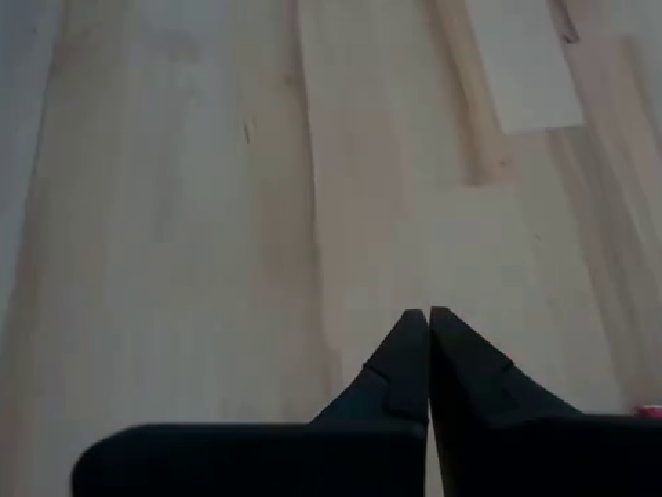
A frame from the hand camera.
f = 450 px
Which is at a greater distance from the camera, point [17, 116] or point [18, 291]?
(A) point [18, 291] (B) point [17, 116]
B

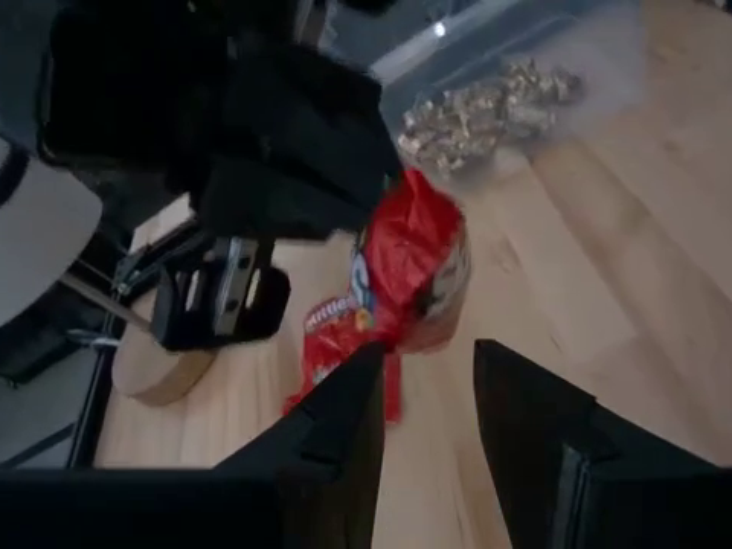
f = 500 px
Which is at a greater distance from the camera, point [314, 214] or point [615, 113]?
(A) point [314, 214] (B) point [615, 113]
B

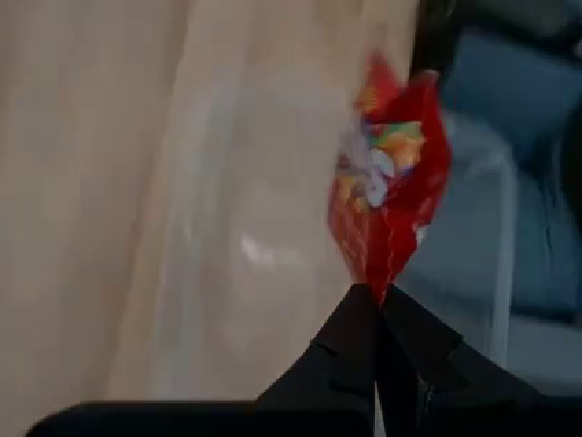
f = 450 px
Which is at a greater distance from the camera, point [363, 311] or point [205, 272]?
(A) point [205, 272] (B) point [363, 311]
A

